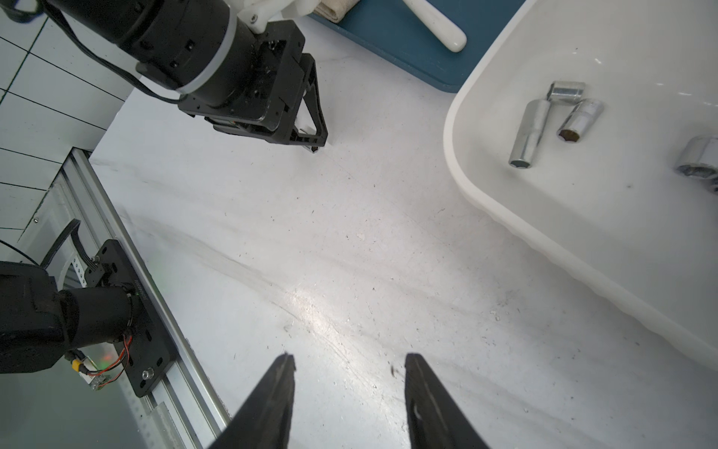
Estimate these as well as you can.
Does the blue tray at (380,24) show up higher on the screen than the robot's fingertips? yes
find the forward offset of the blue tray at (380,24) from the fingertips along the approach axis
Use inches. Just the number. 10.6
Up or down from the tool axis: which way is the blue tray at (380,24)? up
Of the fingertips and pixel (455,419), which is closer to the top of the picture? the fingertips
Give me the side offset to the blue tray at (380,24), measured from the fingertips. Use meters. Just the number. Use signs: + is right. 0.029
